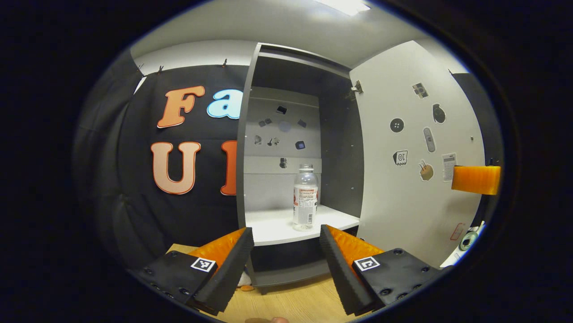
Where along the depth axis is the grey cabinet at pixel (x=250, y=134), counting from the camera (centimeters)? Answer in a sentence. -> The grey cabinet at pixel (x=250, y=134) sits 57.1 cm from the camera.
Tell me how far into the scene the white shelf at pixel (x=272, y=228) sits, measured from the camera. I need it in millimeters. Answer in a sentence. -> The estimated depth of the white shelf at pixel (x=272, y=228) from the camera is 367 mm.
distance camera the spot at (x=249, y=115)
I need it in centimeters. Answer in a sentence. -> The spot at (x=249, y=115) is at a depth of 57.7 cm.
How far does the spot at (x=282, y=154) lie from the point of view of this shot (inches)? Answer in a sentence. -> Looking through the camera, the spot at (x=282, y=154) is about 23.7 in away.
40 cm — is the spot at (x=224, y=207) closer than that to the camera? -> no
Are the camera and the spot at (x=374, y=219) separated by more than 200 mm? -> yes
